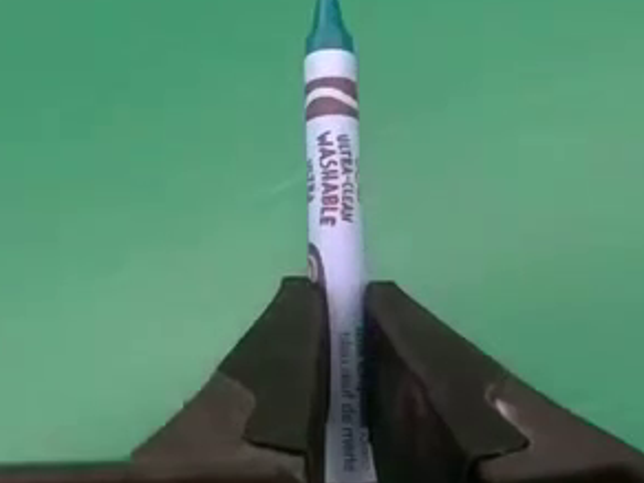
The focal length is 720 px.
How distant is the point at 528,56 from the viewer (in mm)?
202

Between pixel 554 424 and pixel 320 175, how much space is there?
0.179ft

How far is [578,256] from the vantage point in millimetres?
188

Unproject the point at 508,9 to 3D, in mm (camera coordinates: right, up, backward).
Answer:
(53, 67, -205)

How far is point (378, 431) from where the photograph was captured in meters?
0.09

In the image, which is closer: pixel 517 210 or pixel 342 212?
pixel 342 212

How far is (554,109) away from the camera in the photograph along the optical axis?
0.20 meters

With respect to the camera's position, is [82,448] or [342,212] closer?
[342,212]

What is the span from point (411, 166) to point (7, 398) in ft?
0.39

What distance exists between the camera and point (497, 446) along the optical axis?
0.06 m

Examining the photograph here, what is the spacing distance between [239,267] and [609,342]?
9.4cm

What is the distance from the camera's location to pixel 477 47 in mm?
202

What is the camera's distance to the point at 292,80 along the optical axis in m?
0.20

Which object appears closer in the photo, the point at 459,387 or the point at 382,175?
the point at 459,387

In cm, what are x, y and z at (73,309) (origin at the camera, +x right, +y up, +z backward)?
(-6.3, -1.7, -17.8)

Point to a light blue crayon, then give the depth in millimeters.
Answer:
[329, 142], 111 millimeters

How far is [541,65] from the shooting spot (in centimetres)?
20.2

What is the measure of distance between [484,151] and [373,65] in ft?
0.13
